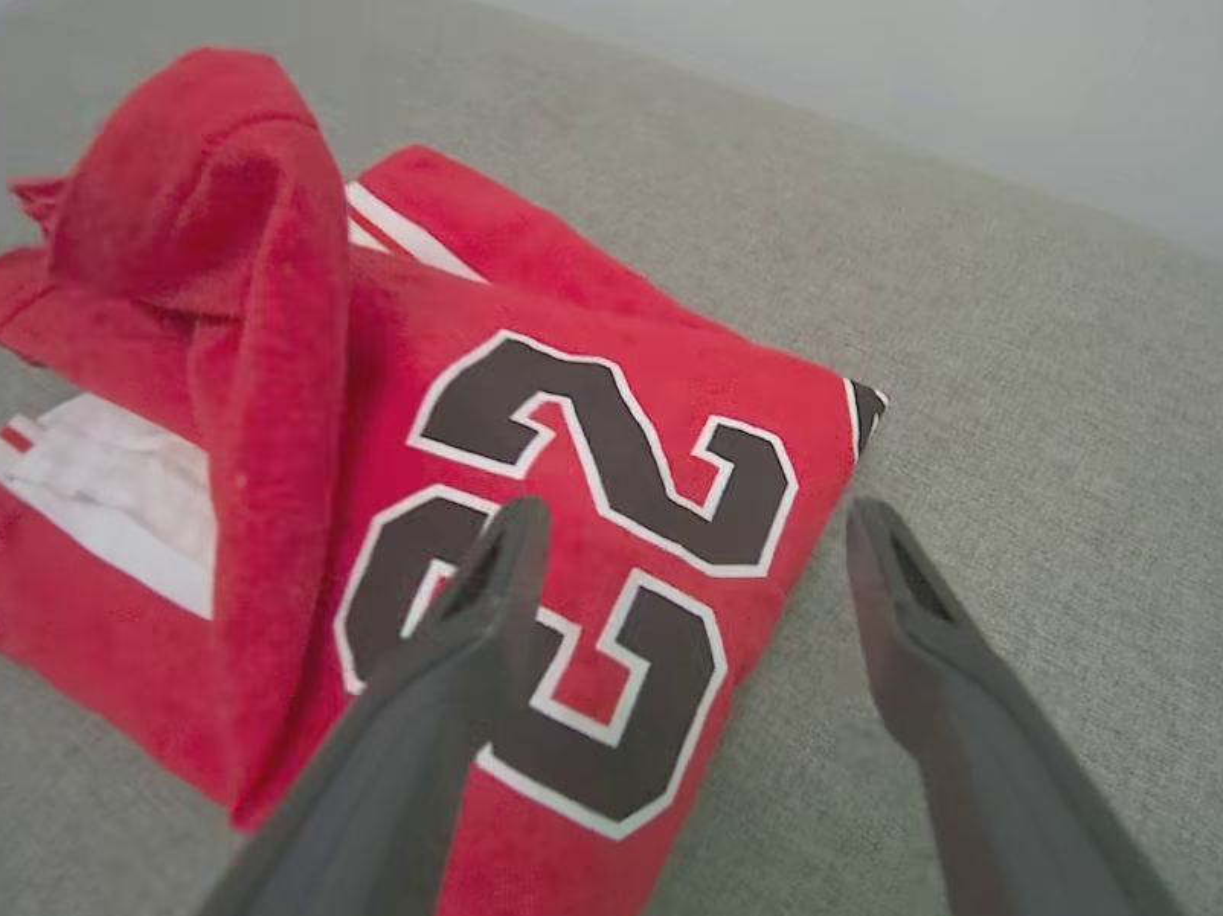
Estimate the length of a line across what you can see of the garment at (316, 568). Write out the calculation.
Actual size ≈ 18.4 cm
Opposite edges: (197, 787), (519, 199)
Size in the image = √((519 − 197)² + (787 − 199)²) = 670 px
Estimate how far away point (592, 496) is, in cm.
15.6
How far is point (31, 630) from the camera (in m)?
0.170
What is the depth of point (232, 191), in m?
0.144
